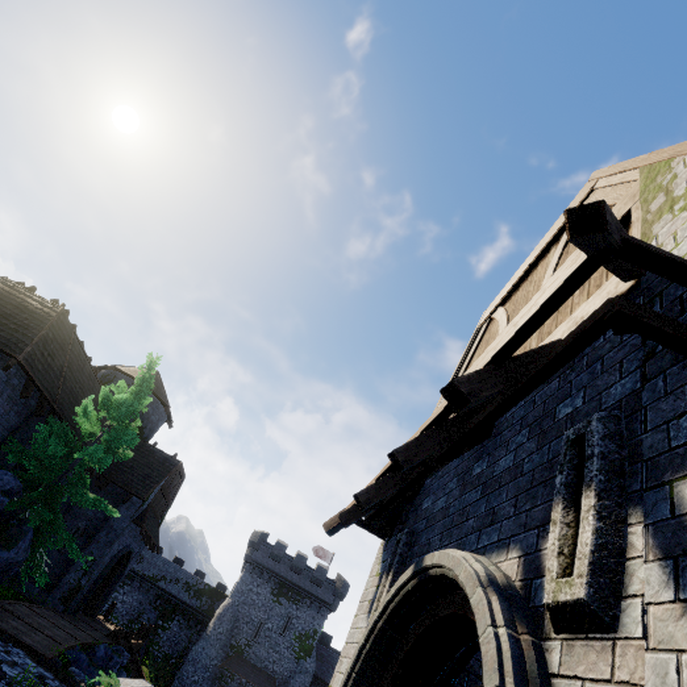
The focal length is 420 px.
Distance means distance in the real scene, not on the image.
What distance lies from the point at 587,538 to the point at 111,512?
15.6m

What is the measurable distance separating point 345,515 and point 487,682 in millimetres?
3540

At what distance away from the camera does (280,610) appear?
139 ft

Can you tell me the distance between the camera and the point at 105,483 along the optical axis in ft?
71.6

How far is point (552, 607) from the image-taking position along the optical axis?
2.38 meters

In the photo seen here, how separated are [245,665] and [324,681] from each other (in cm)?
897

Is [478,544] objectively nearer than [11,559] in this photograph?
Yes

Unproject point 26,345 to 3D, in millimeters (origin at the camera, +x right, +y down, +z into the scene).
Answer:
(-10696, 92, 13413)

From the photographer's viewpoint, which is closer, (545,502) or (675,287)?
(675,287)

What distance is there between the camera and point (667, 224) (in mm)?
3449

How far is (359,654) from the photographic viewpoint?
4557 mm

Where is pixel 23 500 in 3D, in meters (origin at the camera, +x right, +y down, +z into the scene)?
(-10.03, 4.93, 12.30)

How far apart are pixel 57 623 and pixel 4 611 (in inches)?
160

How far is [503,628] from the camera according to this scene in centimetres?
250

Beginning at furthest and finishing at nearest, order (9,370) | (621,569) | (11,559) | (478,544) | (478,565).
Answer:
(9,370) > (11,559) > (478,544) > (478,565) > (621,569)

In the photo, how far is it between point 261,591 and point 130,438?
3580 centimetres

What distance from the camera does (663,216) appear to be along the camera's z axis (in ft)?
11.7

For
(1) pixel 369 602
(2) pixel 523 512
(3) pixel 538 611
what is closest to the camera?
(3) pixel 538 611

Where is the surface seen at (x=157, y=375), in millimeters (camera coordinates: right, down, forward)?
(-13466, 2378, 29244)

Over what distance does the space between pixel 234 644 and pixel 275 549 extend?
9196mm

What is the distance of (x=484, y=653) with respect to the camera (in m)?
2.43

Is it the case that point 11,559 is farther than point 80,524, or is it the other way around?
point 80,524

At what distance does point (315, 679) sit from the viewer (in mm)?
42127
